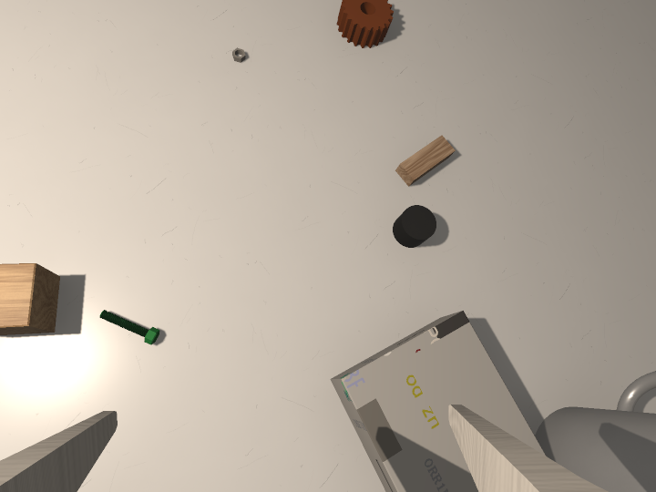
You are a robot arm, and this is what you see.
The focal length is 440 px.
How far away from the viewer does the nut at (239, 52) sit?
36.7 cm
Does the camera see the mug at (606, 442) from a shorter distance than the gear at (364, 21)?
yes
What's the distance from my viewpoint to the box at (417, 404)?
27.3 cm
